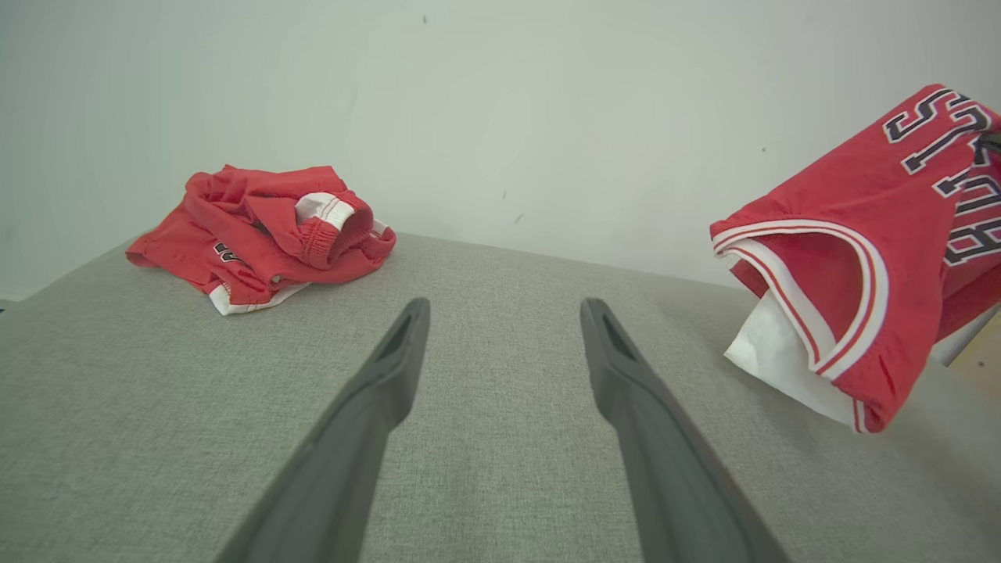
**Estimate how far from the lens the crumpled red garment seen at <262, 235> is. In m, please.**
0.280 meters

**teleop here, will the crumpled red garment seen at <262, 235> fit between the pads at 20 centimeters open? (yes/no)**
yes

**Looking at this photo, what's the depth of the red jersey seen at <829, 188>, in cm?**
28.7 centimeters

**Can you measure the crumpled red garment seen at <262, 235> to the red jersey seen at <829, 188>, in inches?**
17.2 inches

